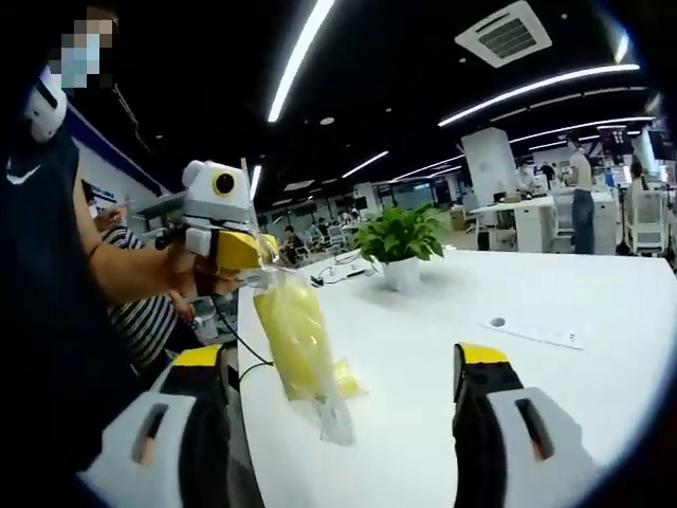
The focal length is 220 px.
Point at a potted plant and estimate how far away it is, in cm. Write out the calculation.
Location: (398, 238)
Edges: (381, 263), (433, 217)
Apparent size = √((433 - 381)² + (263 - 217)²) = 69 px
Actual size ≈ 26.0 cm
Depth = focal length × actual size / apparent size = 220 × 26.0 / 69 = 82.9 cm
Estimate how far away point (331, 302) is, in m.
0.907
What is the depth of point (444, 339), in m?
0.458
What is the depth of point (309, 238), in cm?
567.6
